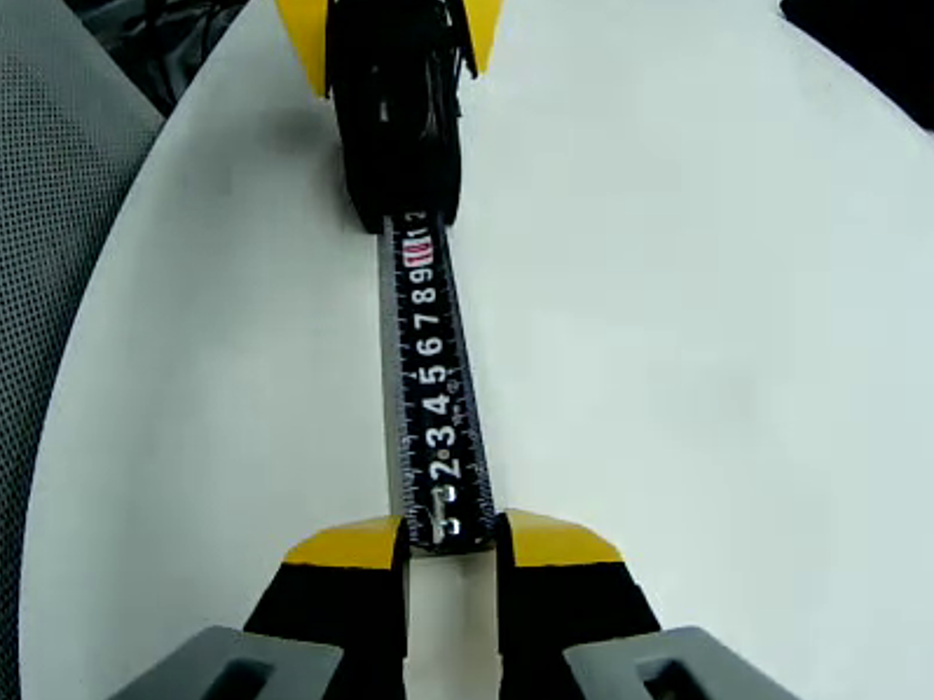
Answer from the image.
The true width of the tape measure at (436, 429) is 0.024 meters.
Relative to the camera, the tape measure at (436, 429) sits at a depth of 0.136 meters.
